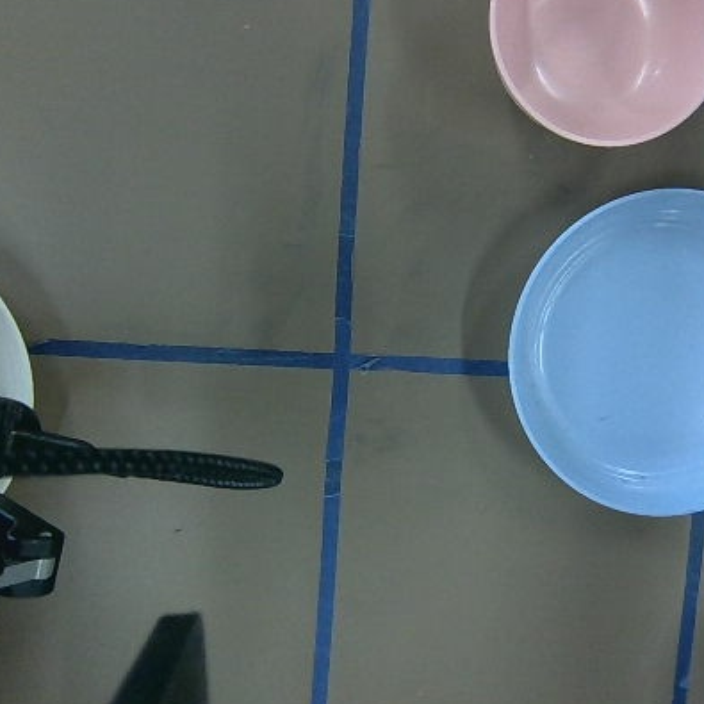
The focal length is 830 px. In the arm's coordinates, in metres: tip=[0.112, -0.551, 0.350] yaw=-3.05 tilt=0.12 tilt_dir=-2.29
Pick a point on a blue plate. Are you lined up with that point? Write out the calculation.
Blue plate: at (669, 334)
Spot straight below the gripper: (361, 409)
Error right in the picture ~ 0.196 m
Error up in the picture ~ 0.041 m
Picture right, in the arm's axes = (cos(yaw), sin(yaw)) = (cos(-3.05), sin(-3.05)) = (-0.996, -0.091)
Picture up, in the arm's axes = (-sin(yaw), cos(yaw)) = (0.091, -0.996)
Move = error right * picture right + error up * picture up = 0.196 * (-0.996, -0.091) + 0.041 * (0.091, -0.996) = (-0.191, -0.059) m
Goal = tip + move = (0.112, -0.551) + (-0.191, -0.059) = (-0.079, -0.610) m
Distance to move = sqrt((-0.191)**2 + (-0.059)**2) = 0.200 m
Lined up (within 0.02 m)? 0.200 >= 0.02, so no
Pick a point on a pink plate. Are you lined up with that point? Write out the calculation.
Pink plate: at (610, 0)
Spot straight below the gripper: (361, 409)
Error right in the picture ~ 0.156 m
Error up in the picture ~ 0.244 m
Picture right, in the arm's axes = (cos(yaw), sin(yaw)) = (cos(-3.05), sin(-3.05)) = (-0.996, -0.091)
Picture up, in the arm's axes = (-sin(yaw), cos(yaw)) = (0.091, -0.996)
Move = error right * picture right + error up * picture up = 0.156 * (-0.996, -0.091) + 0.244 * (0.091, -0.996) = (-0.133, -0.257) m
Goal = tip + move = (0.112, -0.551) + (-0.133, -0.257) = (-0.021, -0.808) m
Distance to move = sqrt((-0.133)**2 + (-0.257)**2) = 0.289 m
Lined up (within 0.02 m)? 0.289 >= 0.02, so no
